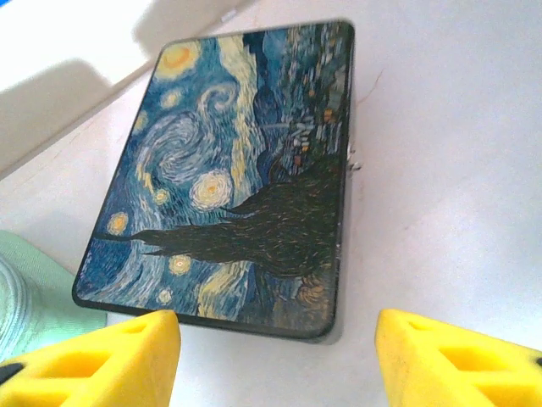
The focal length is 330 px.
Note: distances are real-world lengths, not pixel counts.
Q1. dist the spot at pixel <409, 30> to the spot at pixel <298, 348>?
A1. 33.7 cm.

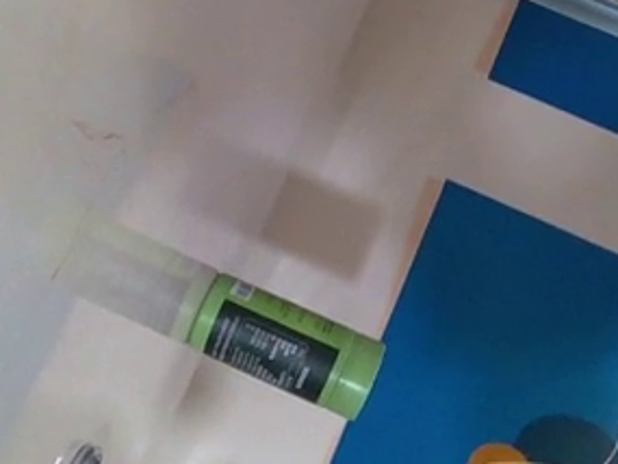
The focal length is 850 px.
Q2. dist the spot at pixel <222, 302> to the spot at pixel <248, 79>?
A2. 19.8 cm.

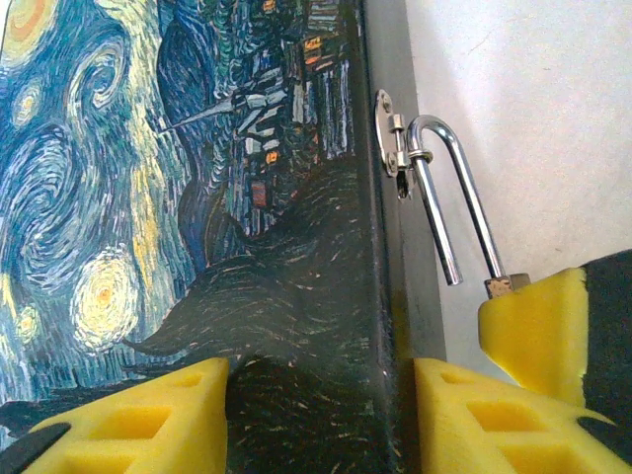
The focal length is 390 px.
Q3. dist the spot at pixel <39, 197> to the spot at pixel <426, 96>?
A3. 16.2 cm.

